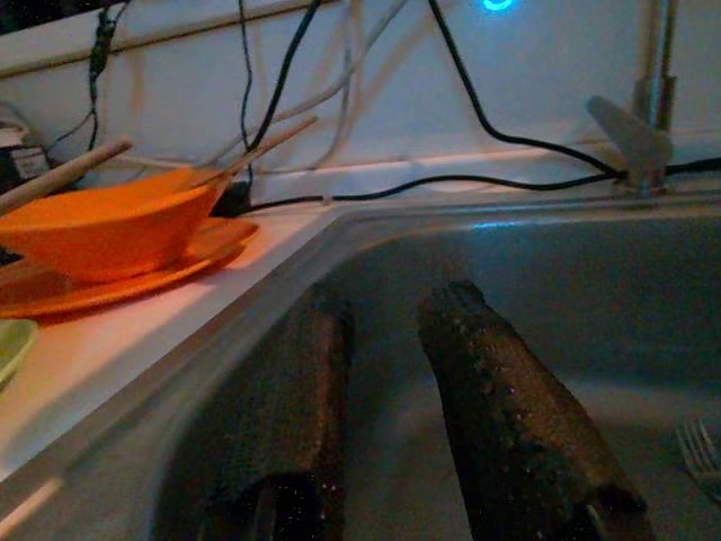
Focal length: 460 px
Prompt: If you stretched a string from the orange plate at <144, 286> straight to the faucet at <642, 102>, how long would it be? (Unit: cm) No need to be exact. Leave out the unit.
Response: 40

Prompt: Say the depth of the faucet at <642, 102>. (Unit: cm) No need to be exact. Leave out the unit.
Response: 35

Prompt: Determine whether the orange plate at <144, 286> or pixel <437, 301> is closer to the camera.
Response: pixel <437, 301>

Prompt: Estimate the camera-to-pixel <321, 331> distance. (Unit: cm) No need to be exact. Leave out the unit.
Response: 8

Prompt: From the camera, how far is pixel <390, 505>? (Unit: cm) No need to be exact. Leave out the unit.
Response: 33

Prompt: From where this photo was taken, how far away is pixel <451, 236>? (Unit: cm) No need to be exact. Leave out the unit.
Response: 38

